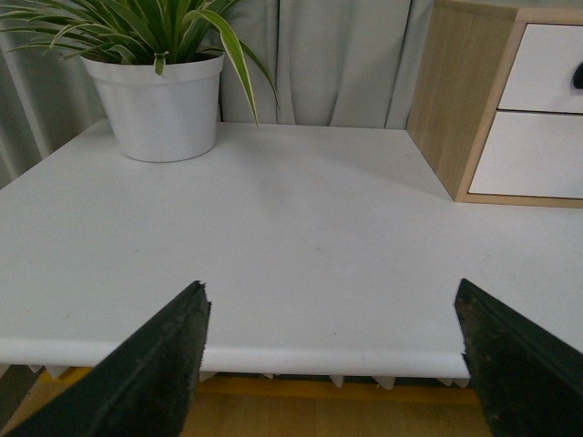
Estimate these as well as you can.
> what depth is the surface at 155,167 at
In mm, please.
517 millimetres
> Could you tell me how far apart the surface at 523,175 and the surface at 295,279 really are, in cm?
30.5 centimetres
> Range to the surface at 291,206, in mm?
439 millimetres
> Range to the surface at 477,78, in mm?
399 millimetres
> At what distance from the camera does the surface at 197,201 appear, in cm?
44.1 centimetres
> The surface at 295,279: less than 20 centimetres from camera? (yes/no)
No
